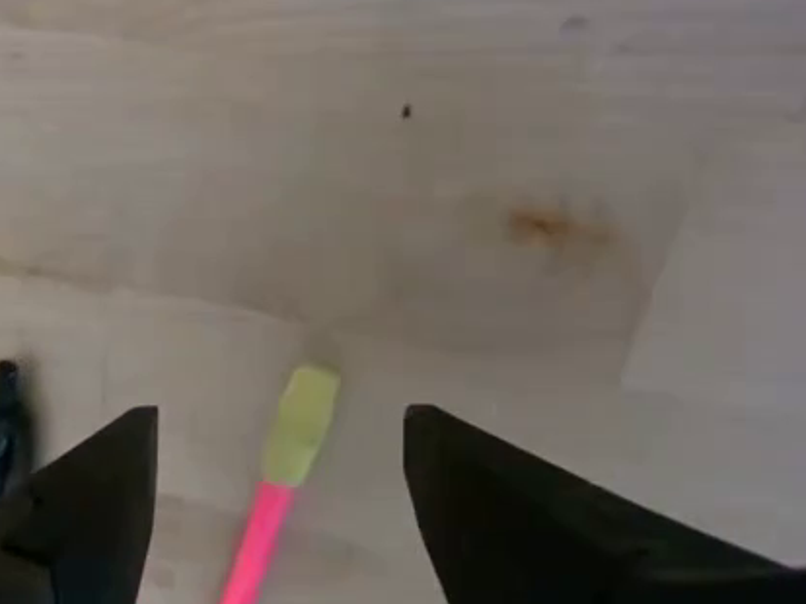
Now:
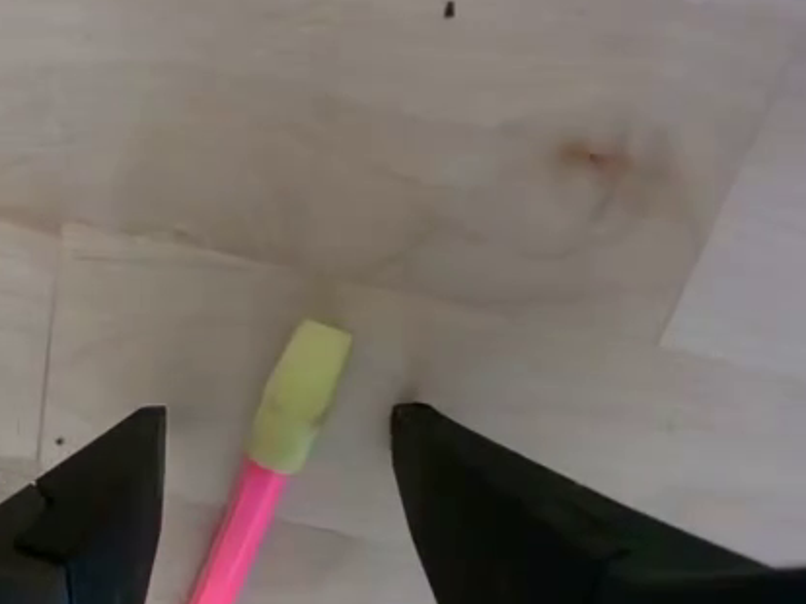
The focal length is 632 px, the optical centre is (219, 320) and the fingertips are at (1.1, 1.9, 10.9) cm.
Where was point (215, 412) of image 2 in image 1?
[234, 435]
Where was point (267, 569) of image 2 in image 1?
[288, 567]
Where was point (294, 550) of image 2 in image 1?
[307, 555]
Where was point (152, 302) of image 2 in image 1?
[180, 347]
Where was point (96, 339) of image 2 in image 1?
[140, 375]
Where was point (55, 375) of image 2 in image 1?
[110, 402]
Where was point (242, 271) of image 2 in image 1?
[247, 322]
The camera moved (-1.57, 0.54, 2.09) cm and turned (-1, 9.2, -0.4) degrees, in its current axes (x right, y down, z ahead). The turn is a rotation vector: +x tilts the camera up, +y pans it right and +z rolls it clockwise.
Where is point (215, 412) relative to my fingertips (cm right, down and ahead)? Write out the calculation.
In image 1: (234, 435)
Lens distortion: small
Corrected for the turn = (234, 435) rotated by (1, -9.2, 0.4) degrees = (131, 424)
Shift in x = 131 - 215 = -84 px
Pixels from centre = 131 - 219 = -88 px
Depth = (focal length * move right - pixels from centre * move ahead) / shift = (632 * (-1.57) - (-88) * 2.09) / (-84) = (-992.24 - (-183.92)) / (-84) = -808.32 / (-84) = 9.6 cm
Right of the camera = (x - centre x) * depth / focal length = (215 - 219) * 9.6 / 632 = -0.1 cm
Down from the camera = (y - centre y) * depth / focal length = (412 - 320) * 9.6 / 632 = 1.4 cm
Offset = (right, down, depth) - fingertips = (-0.1, 1.4, 9.6) - (1.1, 1.9, 10.9) = (-1.2, -0.5, -1.3) cm
Between the fingers? yes
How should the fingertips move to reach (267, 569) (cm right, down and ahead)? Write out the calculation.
In image 1: (288, 567)
Lens distortion: small
Corrected for the turn = (288, 567) rotated by (1, -9.2, 0.4) degrees = (184, 553)
Shift in x = 184 - 267 = -83 px
Pixels from centre = 184 - 219 = -35 px
Depth = (focal length * move right - pixels from centre * move ahead) / shift = (632 * (-1.57) - (-35) * 2.09) / (-83) = (-992.24 - (-73.15)) / (-83) = -919.09 / (-83) = 11.1 cm
Right of the camera = (x - centre x) * depth / focal length = (267 - 219) * 11.1 / 632 = 0.8 cm
Down from the camera = (y - centre y) * depth / focal length = (569 - 320) * 11.1 / 632 = 4.4 cm
Offset = (right, down, depth) - fingertips = (0.8, 4.4, 11.1) - (1.1, 1.9, 10.9) = (-0.3, 2.5, 0.2) cm
Between the fingers? no
